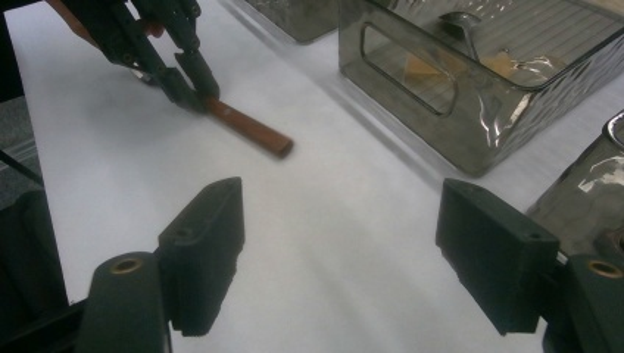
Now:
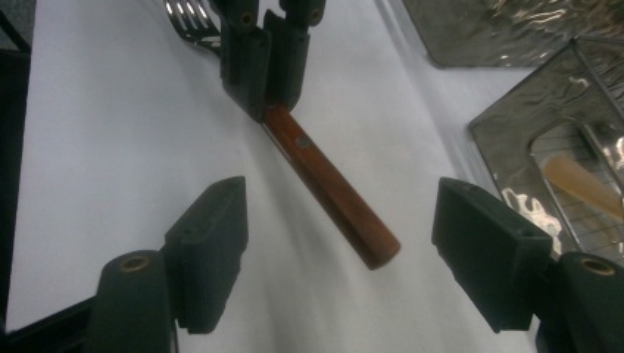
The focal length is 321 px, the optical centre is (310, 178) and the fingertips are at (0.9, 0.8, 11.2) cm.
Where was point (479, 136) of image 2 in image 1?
[350, 72]
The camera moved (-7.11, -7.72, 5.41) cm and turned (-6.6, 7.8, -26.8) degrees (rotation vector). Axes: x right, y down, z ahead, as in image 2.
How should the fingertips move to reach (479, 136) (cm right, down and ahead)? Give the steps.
Match in image 1: (350, 72)
Lens distortion: small
Without the rotation = (350, 72) rotated by (6.6, -7.8, 26.8) degrees = (361, 53)
Disparity in x = 361 - 479 = -118 px
Pixels from centre = 361 - 310 = 51 px
Depth = (focal length × move right - pixels from centre × move ahead) / disparity = (321 × (-7.11) - 51 × 5.41) / (-118) = (-2282.31 - 275.91) / (-118) = -2558.22 / (-118) = 21.7 cm
Right of the camera = (x - centre x) × depth / focal length = (479 - 310) × 21.7 / 321 = 11.4 cm
Down from the camera = (y - centre y) × depth / focal length = (136 - 178) × 21.7 / 321 = -2.8 cm
Offset = (right, down, depth) - fingertips = (11.4, -2.8, 21.7) - (0.9, 0.8, 11.2) = (10.5, -3.6, 10.5) cm
Is that point where the fingertips would close? no
